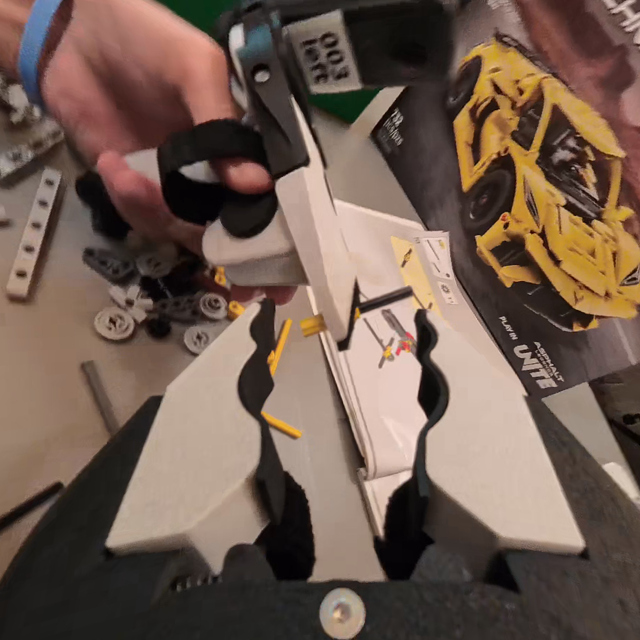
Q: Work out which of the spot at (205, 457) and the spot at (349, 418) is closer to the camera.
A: spot at (205, 457)
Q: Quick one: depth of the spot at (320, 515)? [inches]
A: 8.8
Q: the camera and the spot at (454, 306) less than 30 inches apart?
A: Yes.
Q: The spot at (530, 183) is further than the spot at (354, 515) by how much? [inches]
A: 5.5
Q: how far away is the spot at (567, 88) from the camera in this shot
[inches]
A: 13.4
